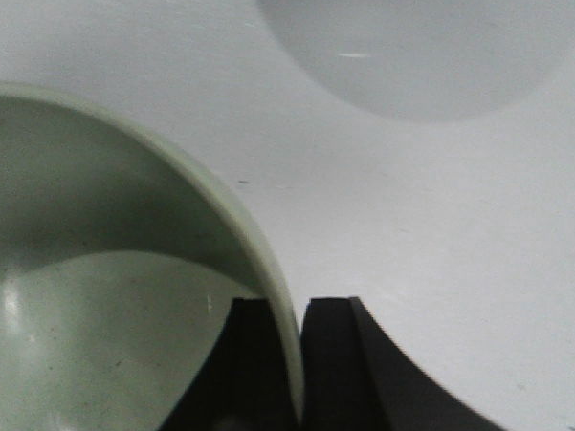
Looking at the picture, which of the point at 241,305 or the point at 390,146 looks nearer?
the point at 241,305

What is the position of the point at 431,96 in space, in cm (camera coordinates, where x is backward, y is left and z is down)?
(-22.9, -7.0, -5.8)

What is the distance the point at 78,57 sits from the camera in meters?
0.224

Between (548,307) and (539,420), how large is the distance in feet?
0.185

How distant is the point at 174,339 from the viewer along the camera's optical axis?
154 mm

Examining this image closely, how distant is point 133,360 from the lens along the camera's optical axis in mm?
154

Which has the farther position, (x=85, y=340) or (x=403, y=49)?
(x=403, y=49)

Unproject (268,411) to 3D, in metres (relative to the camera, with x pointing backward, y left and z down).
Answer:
(-0.077, 0.003, 0.032)

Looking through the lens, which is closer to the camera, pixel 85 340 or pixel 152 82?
pixel 85 340

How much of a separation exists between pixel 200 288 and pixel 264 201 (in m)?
0.082

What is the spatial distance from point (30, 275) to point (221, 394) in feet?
0.347

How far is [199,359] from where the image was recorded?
6.04 inches

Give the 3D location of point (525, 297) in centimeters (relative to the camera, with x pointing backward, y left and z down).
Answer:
(-23.3, -11.7, 4.0)

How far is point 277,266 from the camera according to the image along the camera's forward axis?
0.751 feet

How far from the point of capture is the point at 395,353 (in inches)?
3.50

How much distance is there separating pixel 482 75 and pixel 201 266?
0.548 feet

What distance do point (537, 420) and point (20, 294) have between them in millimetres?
237

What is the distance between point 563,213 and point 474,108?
0.068 meters

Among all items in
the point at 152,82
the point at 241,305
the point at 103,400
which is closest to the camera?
the point at 241,305

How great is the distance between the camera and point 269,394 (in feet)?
0.265

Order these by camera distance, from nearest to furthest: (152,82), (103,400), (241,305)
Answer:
(241,305), (103,400), (152,82)

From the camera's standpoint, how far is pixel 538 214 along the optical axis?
232 mm

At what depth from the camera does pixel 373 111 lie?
22.8 centimetres
